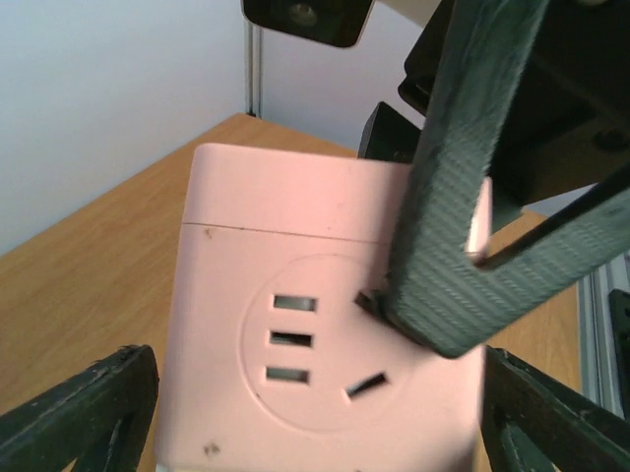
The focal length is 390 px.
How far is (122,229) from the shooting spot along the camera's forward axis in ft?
1.806

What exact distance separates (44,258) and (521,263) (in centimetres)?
58.1

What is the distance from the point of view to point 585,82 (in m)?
0.073

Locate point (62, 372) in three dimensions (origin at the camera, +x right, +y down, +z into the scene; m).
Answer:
(-0.256, 0.143, 0.391)

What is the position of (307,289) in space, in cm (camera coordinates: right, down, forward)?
(-0.1, 1.0, 6.7)

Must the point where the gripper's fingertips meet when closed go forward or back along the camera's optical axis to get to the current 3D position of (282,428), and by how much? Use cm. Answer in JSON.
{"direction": "back", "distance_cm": 3.0}

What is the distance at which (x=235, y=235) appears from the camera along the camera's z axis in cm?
6.9

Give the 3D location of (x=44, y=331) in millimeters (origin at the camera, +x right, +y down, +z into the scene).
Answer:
(-295, 109, 421)

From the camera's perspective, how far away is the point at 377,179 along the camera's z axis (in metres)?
0.068

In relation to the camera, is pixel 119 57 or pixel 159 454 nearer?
pixel 159 454

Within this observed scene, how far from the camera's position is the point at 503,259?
0.064 metres

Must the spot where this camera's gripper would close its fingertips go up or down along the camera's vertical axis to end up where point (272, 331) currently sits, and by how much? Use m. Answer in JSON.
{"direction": "up", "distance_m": 0.016}

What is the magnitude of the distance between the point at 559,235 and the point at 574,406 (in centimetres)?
2.8

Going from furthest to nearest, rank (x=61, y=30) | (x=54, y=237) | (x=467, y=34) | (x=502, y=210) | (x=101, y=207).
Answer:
(x=101, y=207) → (x=54, y=237) → (x=61, y=30) → (x=502, y=210) → (x=467, y=34)

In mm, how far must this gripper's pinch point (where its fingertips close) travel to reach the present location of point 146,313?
411

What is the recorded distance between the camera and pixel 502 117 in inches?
2.41

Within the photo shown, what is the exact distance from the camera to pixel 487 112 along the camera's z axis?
6.1cm

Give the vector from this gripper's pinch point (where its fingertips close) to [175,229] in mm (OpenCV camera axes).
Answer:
(-199, -39, 466)

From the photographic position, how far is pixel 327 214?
2.67 inches

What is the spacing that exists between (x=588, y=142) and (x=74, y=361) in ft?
1.532

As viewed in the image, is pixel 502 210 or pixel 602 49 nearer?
pixel 602 49

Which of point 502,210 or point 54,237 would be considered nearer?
point 502,210

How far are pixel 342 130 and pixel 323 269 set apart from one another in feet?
2.603

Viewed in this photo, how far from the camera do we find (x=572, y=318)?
0.508 metres

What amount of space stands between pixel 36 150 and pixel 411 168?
568 mm

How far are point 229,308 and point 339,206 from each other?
26 millimetres

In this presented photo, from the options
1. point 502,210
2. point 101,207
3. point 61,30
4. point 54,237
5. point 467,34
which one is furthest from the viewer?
point 101,207
